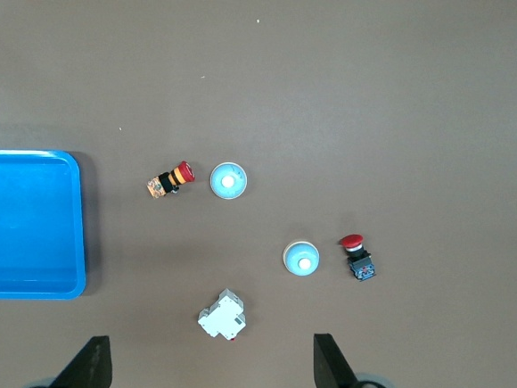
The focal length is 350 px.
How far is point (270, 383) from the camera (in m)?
0.673
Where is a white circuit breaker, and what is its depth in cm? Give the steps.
Pixel: (224, 318)
Endpoints: (209, 334), (242, 300)
Size in the image = √((242 - 209)² + (334 - 300)²) = 47 px
Actual size ≈ 8.4 cm
Depth = focal length × actual size / size in the image = 350 × 8.4 / 47 = 62.6 cm
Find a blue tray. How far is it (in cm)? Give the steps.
Pixel: (15, 240)
Endpoints: (16, 150), (16, 298)
Size in the image = 298 - 150 = 148 px
Actual size ≈ 26.1 cm
Depth = focal length × actual size / size in the image = 350 × 26.1 / 148 = 61.7 cm
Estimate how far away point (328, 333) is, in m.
0.655
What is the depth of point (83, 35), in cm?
56.6
